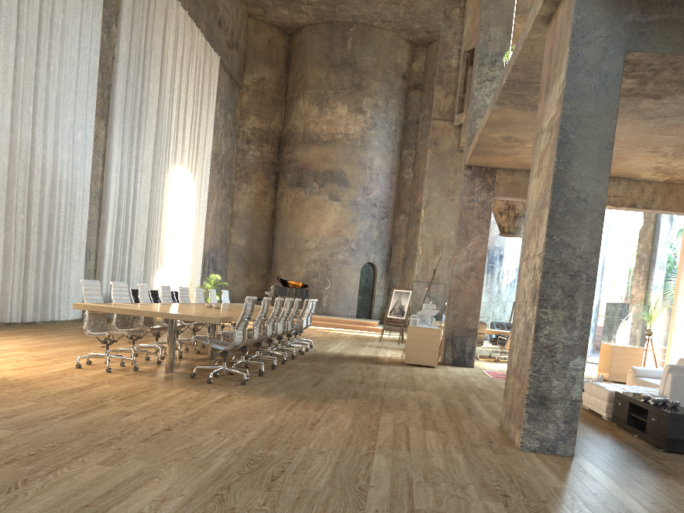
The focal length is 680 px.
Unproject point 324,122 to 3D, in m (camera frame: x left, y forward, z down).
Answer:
(0.69, 27.41, -5.11)

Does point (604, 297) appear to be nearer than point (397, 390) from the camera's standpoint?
No

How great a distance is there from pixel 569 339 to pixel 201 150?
61.2 feet

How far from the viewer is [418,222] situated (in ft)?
91.4

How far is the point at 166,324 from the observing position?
10.4 metres

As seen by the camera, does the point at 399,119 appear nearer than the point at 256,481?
No

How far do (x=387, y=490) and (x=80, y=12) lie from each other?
13251 millimetres

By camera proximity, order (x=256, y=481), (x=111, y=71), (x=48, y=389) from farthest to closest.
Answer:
(x=111, y=71) → (x=48, y=389) → (x=256, y=481)

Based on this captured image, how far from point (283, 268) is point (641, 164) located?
1772 centimetres

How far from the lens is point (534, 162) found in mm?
6529

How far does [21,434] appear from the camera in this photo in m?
4.42

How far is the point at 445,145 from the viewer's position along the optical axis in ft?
66.9

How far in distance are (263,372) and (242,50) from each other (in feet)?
68.6

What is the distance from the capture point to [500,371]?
12906 mm

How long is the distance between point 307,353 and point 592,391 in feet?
18.9

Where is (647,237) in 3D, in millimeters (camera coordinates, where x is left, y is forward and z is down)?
(-7614, 17146, -460)

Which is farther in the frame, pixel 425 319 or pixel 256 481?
pixel 425 319

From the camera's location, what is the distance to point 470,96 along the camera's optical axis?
45.5 feet

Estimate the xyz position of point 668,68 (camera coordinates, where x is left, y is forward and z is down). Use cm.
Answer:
(-271, 588, -154)

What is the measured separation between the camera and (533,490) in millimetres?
4223

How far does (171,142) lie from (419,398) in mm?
13942

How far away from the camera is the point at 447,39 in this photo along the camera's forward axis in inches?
815

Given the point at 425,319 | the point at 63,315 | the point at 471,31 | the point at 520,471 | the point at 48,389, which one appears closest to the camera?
the point at 520,471
